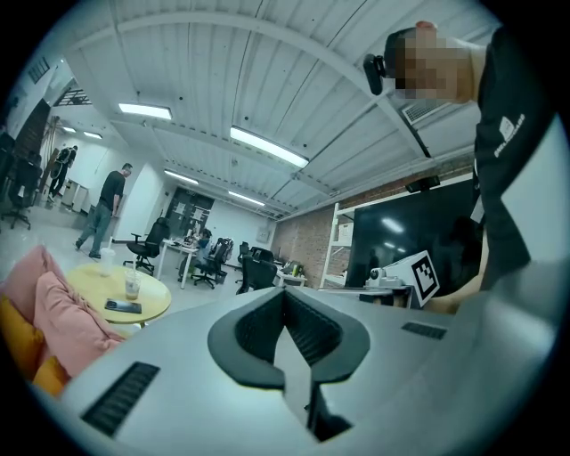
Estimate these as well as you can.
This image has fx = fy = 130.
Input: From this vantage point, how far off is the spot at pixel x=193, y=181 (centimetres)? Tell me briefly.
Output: The spot at pixel x=193, y=181 sits about 337cm away.
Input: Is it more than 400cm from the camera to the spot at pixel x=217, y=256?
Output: no
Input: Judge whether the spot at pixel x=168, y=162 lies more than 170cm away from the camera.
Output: yes
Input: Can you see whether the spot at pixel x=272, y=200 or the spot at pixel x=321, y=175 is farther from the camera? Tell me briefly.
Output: Probably the spot at pixel x=272, y=200.
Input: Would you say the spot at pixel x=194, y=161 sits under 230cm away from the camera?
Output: no
